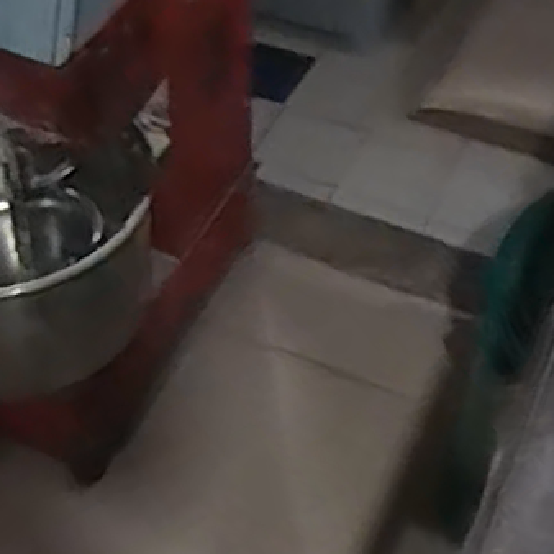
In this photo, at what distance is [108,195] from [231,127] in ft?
0.742

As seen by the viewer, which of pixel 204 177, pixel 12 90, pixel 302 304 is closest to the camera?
pixel 12 90

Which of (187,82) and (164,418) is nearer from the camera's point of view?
(187,82)

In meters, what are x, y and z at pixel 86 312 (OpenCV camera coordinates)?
(-0.248, 0.046, 1.246)

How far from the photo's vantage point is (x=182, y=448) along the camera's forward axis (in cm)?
173.0

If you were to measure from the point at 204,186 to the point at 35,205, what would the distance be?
280mm

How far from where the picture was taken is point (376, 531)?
1551 mm

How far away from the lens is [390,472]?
1613mm

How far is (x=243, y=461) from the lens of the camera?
1703 mm

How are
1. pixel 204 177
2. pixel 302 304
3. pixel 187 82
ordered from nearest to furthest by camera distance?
pixel 187 82 < pixel 204 177 < pixel 302 304

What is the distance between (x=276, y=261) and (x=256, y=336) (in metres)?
0.157

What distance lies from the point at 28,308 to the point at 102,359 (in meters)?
0.186

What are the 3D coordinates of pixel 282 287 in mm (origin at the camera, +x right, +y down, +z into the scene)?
(10, 21, 1811)

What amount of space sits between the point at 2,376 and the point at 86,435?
0.846 feet

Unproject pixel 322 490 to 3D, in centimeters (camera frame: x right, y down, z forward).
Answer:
(7.6, 36.4, 163.4)

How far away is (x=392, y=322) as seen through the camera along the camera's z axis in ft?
5.712

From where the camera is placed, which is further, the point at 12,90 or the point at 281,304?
the point at 281,304

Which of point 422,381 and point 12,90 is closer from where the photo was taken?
point 12,90

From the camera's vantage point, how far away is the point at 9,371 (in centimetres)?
132.3

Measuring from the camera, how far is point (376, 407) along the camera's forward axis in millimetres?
1686

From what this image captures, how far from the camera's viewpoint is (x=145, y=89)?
1.333 m

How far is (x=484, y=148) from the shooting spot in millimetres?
2051

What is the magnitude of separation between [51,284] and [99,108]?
8.58 inches
